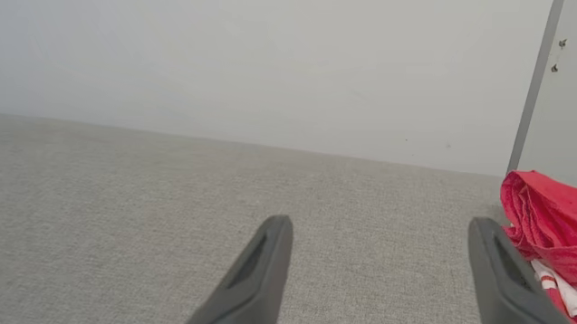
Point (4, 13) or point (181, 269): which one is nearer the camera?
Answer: point (181, 269)
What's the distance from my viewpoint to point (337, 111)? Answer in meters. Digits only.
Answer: 0.660
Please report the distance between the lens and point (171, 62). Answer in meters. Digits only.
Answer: 0.683
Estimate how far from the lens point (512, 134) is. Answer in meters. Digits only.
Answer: 0.613
